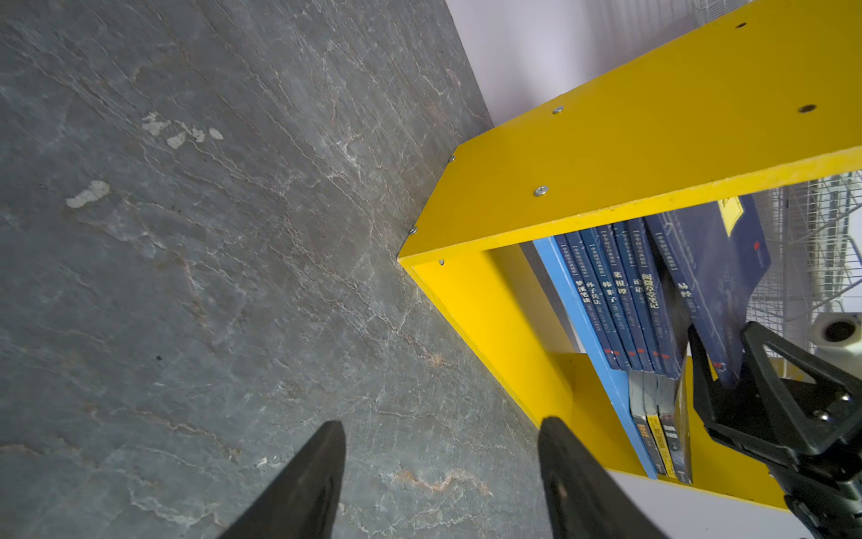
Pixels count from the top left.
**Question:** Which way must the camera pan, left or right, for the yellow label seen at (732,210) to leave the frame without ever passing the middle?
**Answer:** left

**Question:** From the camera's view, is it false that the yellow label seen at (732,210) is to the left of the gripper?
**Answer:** yes

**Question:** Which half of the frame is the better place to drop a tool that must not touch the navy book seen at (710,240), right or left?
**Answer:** left

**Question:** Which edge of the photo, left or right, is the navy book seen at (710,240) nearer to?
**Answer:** right

